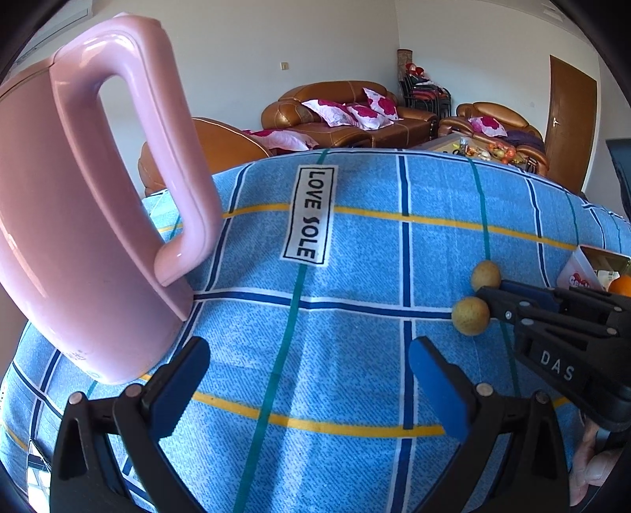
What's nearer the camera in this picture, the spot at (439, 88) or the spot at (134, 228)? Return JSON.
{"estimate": "spot at (134, 228)"}
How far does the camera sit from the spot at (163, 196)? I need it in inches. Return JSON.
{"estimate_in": 11.1}
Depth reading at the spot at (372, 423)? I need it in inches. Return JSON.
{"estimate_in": 4.1}
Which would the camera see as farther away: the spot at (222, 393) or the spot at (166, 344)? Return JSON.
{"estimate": "spot at (166, 344)"}
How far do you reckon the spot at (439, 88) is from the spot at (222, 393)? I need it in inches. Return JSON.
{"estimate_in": 163.7}
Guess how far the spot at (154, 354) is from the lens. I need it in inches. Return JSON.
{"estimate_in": 5.6}
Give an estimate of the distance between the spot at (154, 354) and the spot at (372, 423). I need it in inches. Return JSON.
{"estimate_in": 6.0}
